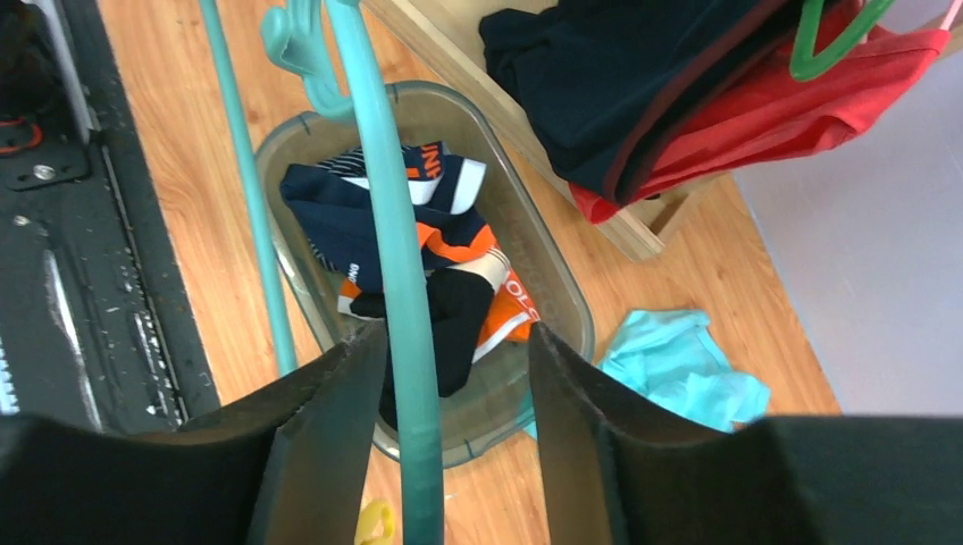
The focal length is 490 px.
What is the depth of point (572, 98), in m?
0.506
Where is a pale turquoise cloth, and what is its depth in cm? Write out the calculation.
Pixel: (683, 369)
Opposite edges: (622, 323), (765, 409)
Size in pixels = √((765 − 622)² + (409 − 323)²) = 167 px
True size ≈ 19.8 cm
Depth = focal length × true size / size in pixels = 490 × 19.8 / 167 = 58.1 cm
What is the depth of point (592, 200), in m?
0.500
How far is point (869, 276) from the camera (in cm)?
56.7
